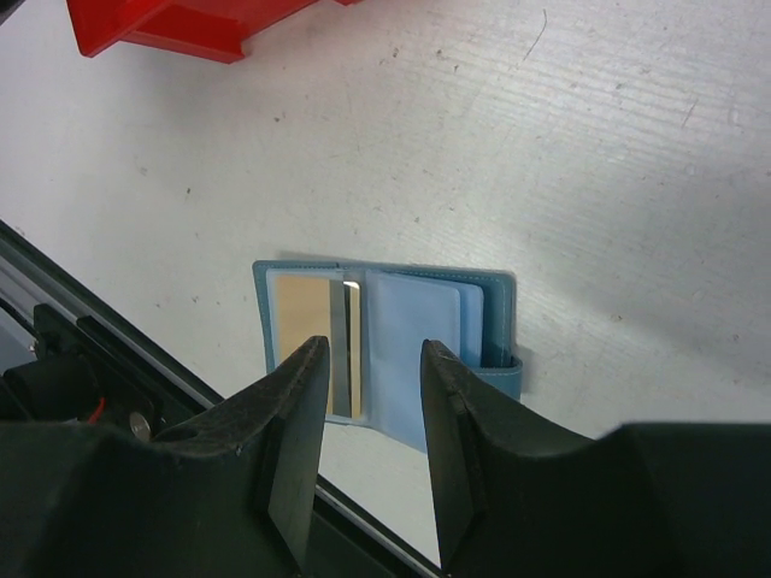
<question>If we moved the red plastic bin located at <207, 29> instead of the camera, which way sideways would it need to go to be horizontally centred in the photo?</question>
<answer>right</answer>
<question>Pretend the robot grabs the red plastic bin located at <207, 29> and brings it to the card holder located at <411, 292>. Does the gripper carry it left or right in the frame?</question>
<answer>right</answer>
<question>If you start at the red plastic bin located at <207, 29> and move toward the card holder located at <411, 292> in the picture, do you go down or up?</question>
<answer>down</answer>
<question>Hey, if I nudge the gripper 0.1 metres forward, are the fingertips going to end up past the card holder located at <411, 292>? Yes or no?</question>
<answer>yes</answer>
